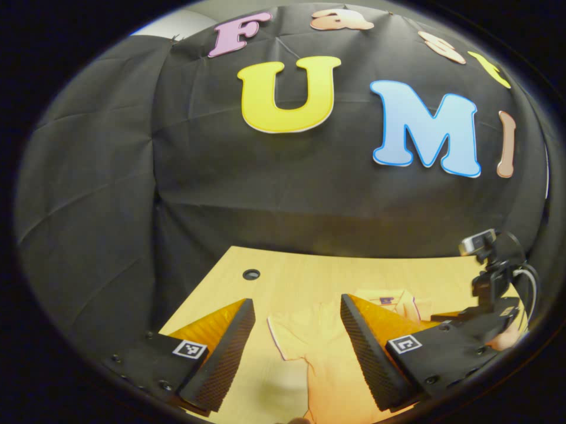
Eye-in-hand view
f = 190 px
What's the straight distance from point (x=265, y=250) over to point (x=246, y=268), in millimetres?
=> ~136 millimetres
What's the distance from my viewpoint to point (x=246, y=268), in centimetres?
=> ~60.9 centimetres
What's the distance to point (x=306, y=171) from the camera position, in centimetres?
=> ~59.6 centimetres
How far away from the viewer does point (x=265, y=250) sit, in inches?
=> ~28.5 inches
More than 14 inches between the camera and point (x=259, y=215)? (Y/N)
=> Y
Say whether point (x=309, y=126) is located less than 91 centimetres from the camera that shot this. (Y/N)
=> Y
